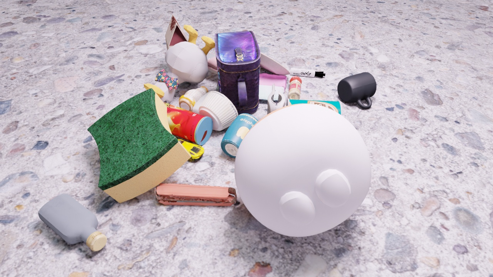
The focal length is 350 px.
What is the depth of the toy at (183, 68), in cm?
112.2
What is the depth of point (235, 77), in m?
0.980
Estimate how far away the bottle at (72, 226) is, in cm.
72.7
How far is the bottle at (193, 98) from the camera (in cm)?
109.9
